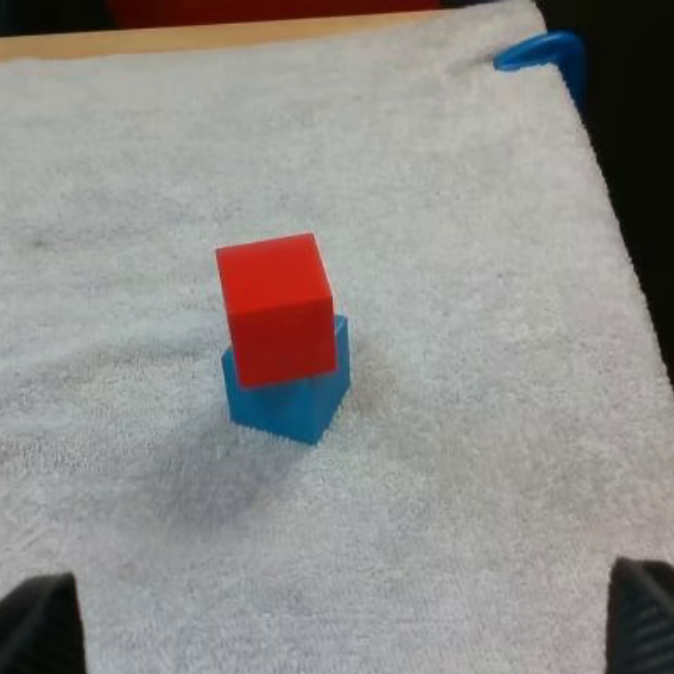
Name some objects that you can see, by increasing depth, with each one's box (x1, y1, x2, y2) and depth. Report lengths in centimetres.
- red cube: [216, 233, 338, 387]; 38.2 cm
- blue cube: [221, 316, 350, 444]; 42.2 cm
- blue clamp: [493, 30, 586, 111]; 63.6 cm

